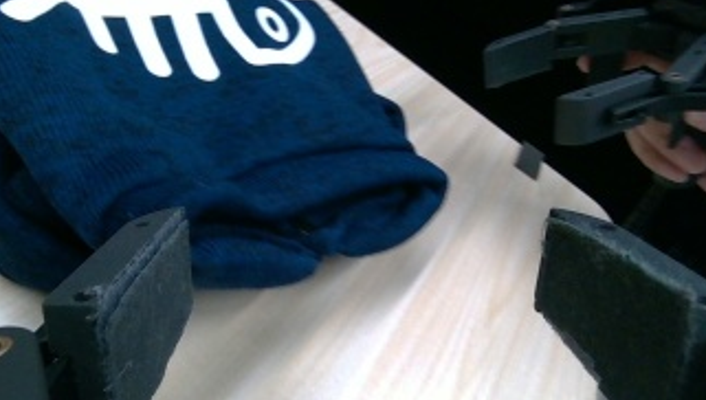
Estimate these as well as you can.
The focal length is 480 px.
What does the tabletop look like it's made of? Light wood or wood-look laminate
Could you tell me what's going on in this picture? A bunched-up dark blue cloth item with a white design lies on a light wood-grain table between the jaws of a gripper, with another dark gripper and part of a hand at the upper right.
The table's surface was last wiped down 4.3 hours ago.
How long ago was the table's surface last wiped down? 4.3 hours ago
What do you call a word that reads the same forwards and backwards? A palindrome
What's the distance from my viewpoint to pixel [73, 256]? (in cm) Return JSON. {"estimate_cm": 14.1}
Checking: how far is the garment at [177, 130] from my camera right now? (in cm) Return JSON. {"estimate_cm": 16.9}
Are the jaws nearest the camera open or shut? The jaws nearest the camera are open.
